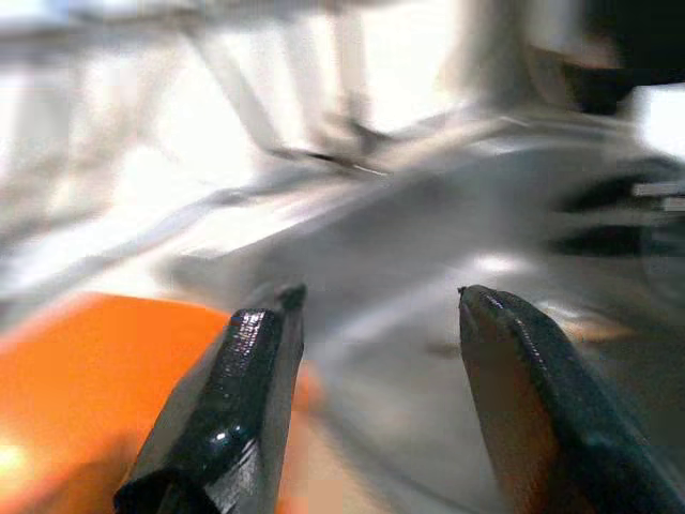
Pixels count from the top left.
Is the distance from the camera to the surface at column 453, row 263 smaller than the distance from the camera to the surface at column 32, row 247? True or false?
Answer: False.
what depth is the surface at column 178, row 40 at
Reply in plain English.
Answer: The camera is separated from the surface at column 178, row 40 by 40.5 cm.
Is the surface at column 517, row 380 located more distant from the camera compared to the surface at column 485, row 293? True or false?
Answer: False.
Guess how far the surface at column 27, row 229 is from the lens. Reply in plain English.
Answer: The camera sees the surface at column 27, row 229 at a depth of 39.1 cm.
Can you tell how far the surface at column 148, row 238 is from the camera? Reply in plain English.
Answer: The camera sees the surface at column 148, row 238 at a depth of 43.7 cm.
